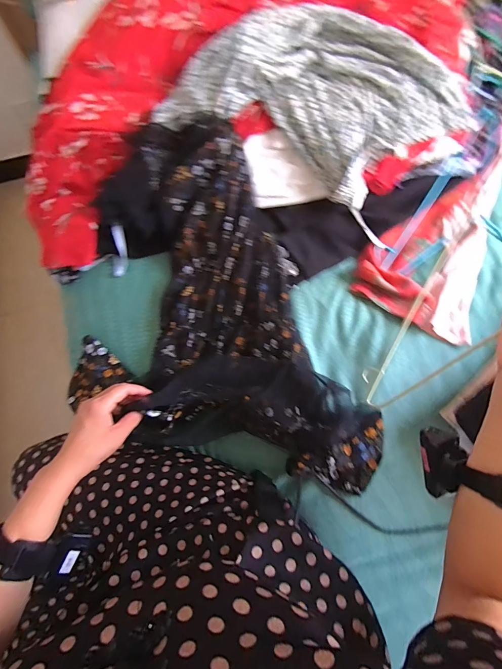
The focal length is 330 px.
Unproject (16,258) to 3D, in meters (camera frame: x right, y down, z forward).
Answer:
(-1.044, -0.337, 1.453)

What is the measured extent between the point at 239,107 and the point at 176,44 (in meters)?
0.213

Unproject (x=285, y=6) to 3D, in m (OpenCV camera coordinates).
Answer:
(0.069, -0.668, 0.663)

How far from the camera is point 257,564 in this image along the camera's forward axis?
0.337 metres

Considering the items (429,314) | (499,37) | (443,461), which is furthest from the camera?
(499,37)

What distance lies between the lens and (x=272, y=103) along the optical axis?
0.639 meters

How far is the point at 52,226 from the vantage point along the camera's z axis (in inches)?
24.43

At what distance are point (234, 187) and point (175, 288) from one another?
215mm

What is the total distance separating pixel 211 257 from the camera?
2.010 feet

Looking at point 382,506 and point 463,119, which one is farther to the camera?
point 463,119

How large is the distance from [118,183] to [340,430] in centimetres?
58.1

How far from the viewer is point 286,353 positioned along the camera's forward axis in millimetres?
530

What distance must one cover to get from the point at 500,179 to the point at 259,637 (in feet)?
2.807

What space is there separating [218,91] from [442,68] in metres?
0.429

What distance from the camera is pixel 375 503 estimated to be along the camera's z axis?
1.638ft

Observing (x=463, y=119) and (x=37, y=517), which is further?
(x=463, y=119)

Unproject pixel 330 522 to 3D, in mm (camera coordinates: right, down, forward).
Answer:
(124, 293, 507)

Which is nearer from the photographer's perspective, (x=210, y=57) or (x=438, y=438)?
(x=438, y=438)

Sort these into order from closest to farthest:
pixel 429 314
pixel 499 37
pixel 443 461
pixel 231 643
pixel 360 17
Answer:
pixel 231 643 → pixel 443 461 → pixel 429 314 → pixel 360 17 → pixel 499 37

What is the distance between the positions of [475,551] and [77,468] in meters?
0.415

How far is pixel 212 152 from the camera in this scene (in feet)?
1.892

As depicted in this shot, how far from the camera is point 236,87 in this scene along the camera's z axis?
0.635 m

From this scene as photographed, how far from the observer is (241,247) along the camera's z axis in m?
0.598
